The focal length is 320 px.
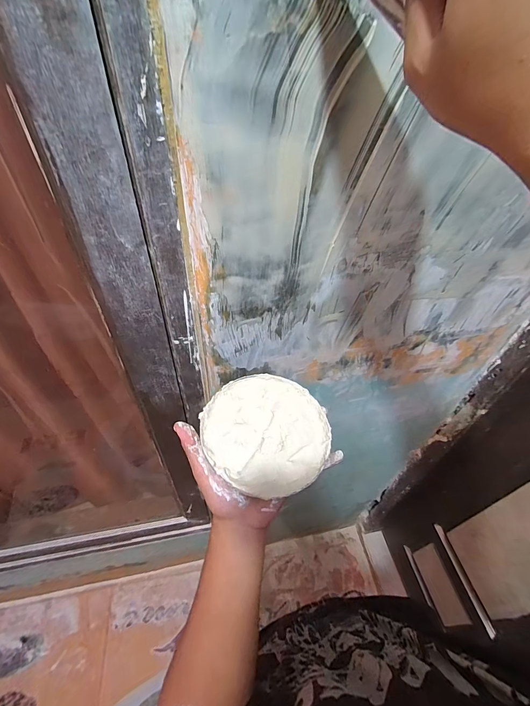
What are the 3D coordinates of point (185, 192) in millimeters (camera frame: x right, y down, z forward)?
(-78, -158, 312)

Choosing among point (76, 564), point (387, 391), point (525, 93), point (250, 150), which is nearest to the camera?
point (525, 93)

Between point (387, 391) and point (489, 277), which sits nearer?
point (489, 277)

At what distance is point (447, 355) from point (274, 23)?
557 millimetres

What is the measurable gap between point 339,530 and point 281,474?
4.042 ft

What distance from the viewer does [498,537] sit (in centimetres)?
77.8

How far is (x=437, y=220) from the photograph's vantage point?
38.7cm

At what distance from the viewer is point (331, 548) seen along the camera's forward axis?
134.8 centimetres

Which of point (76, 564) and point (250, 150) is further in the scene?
point (76, 564)

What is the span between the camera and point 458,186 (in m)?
0.357

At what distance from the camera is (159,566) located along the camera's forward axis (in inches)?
48.73

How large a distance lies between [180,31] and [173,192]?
0.374ft

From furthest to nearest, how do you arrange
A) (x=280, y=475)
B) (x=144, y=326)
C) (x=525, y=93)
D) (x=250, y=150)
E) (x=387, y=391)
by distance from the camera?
(x=387, y=391) → (x=144, y=326) → (x=280, y=475) → (x=250, y=150) → (x=525, y=93)

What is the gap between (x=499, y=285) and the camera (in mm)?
486

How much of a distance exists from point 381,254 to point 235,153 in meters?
0.218

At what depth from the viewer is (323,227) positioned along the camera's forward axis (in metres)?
0.365

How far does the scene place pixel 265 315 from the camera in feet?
1.460

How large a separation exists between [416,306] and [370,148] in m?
0.253

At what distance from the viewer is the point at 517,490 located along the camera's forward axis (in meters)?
0.718

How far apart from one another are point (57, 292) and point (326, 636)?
67.1cm

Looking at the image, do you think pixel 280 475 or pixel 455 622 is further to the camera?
pixel 455 622

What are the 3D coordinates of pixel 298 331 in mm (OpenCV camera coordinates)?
(51, -32, 478)

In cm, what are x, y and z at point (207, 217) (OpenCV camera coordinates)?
(-6.0, -14.2, 33.2)
